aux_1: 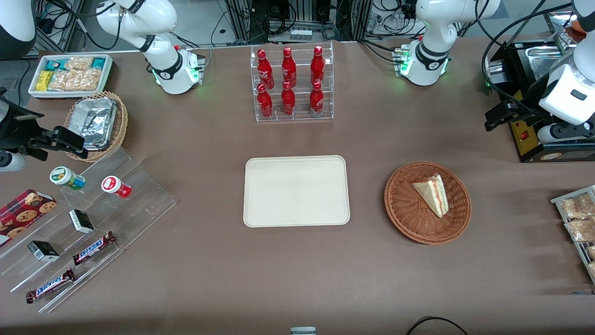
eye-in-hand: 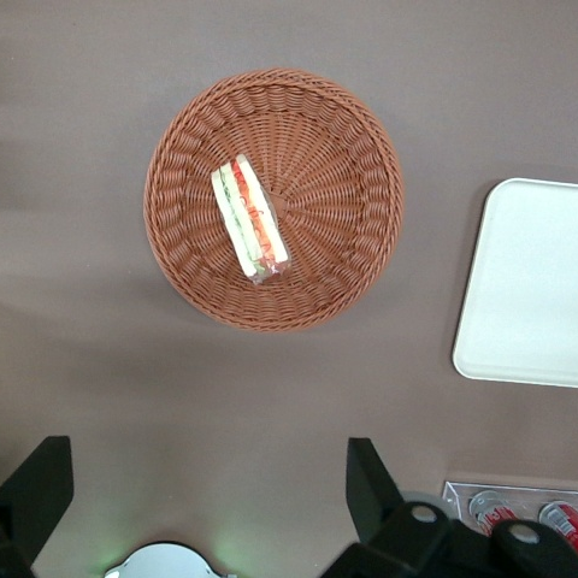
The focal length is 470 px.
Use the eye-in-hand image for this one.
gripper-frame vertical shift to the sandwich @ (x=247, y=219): 76 mm up
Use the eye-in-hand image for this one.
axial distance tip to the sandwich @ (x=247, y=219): 345 mm
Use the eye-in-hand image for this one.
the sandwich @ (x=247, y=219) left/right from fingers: 14 mm to the right
